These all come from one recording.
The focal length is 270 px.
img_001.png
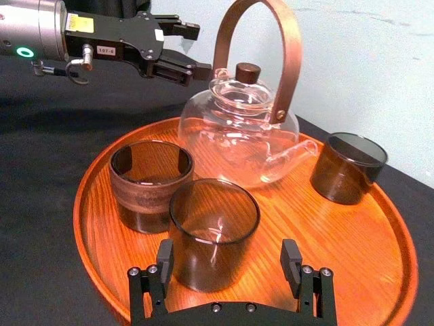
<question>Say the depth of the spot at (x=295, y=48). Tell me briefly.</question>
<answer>It's about 22.9 cm away.</answer>
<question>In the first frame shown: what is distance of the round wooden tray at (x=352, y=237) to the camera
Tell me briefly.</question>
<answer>Roughly 26.8 cm from the viewpoint.</answer>
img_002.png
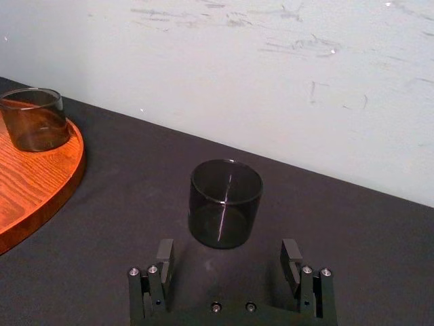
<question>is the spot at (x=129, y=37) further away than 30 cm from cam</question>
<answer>Yes.</answer>
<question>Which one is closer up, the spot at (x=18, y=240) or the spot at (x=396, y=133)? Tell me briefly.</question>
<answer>The spot at (x=18, y=240), it seems.</answer>
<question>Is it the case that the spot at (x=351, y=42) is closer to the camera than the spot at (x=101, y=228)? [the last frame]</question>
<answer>No.</answer>
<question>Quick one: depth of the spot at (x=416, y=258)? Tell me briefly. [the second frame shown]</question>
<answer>27.4 cm from the camera.</answer>
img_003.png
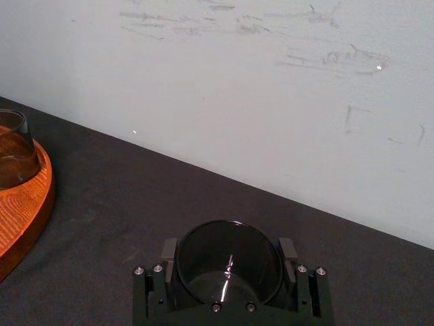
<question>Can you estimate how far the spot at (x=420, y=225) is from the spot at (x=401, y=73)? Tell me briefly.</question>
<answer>I'd say 16.6 cm.</answer>
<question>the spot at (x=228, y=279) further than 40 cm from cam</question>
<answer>No.</answer>
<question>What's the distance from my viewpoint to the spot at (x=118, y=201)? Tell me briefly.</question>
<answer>About 28.8 cm from the camera.</answer>
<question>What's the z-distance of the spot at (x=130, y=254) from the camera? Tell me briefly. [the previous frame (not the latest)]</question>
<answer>23.9 cm.</answer>
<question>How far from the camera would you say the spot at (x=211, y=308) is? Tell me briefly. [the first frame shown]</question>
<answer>The depth is 12.1 cm.</answer>
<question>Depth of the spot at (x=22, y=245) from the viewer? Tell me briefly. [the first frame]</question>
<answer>22.0 cm.</answer>
